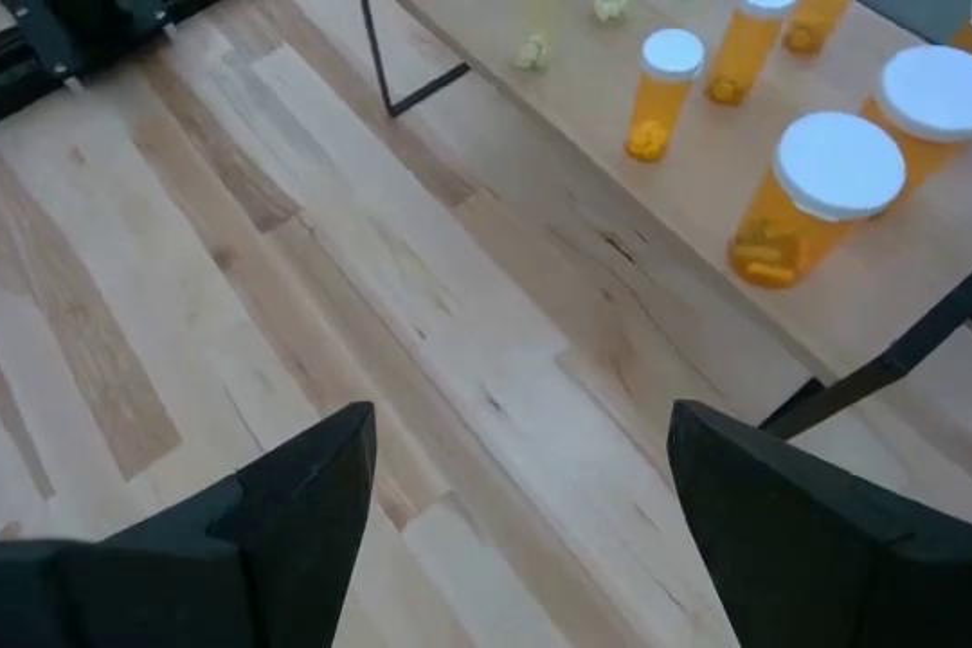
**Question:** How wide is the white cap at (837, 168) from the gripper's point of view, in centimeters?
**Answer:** Close to 5 cm.

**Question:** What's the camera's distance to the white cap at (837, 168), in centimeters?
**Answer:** 21 cm from the camera.

